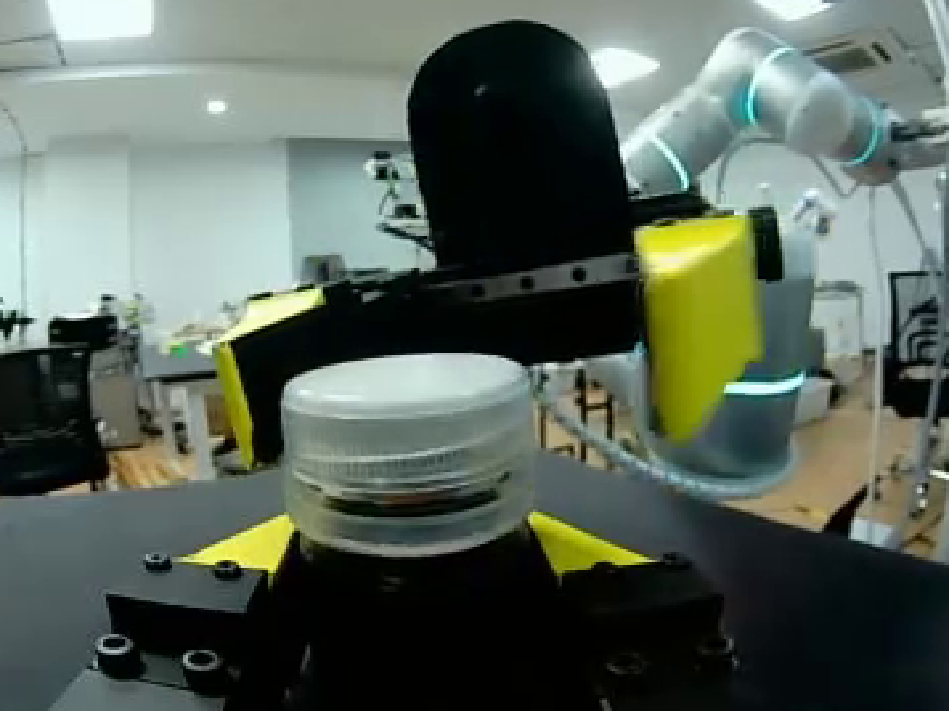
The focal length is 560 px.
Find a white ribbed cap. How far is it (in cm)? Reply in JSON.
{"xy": [404, 449], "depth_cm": 7.9}
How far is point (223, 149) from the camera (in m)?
4.16
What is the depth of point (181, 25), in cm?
252.5
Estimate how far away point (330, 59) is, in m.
3.25
